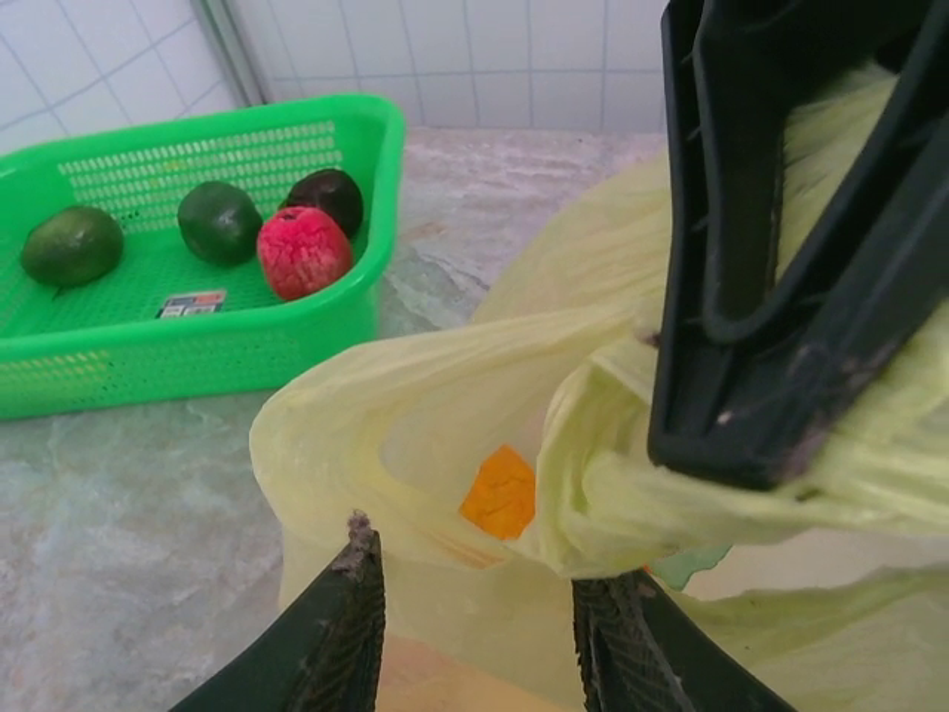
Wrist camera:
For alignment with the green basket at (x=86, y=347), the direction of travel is left.
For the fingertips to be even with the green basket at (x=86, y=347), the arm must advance 211 mm.
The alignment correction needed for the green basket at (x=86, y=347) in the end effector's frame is 213 mm to the left and 66 mm down.
